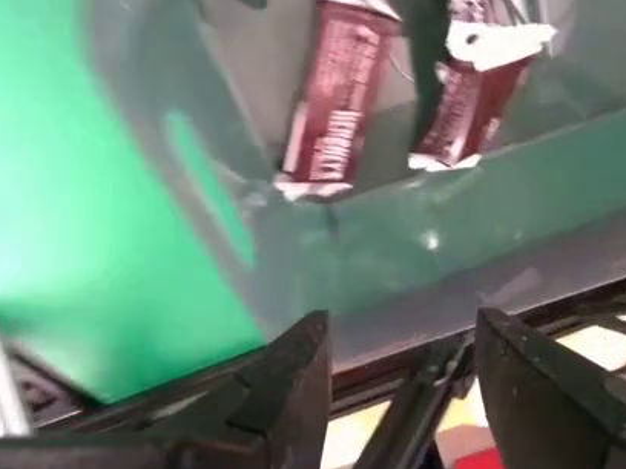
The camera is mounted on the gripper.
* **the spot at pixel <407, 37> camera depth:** 18 cm.
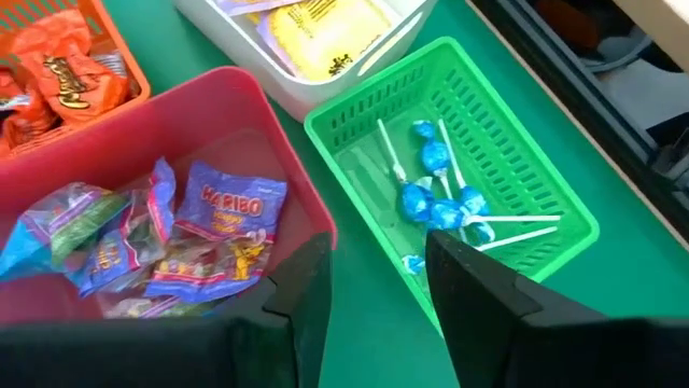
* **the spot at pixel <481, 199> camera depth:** 24 cm.
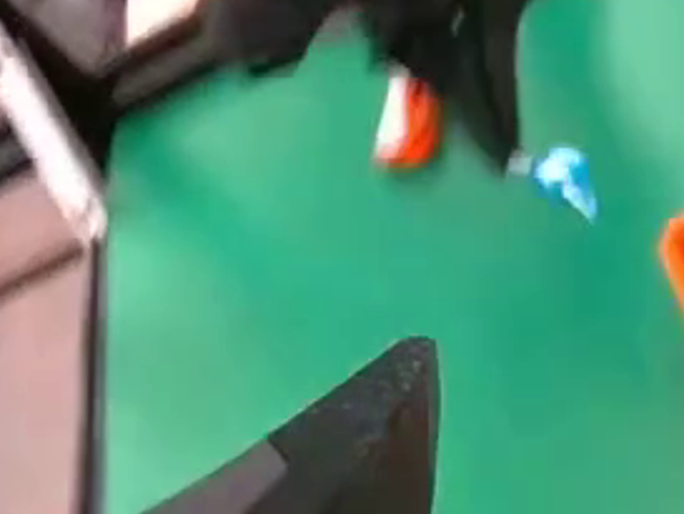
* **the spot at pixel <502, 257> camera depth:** 42 cm.
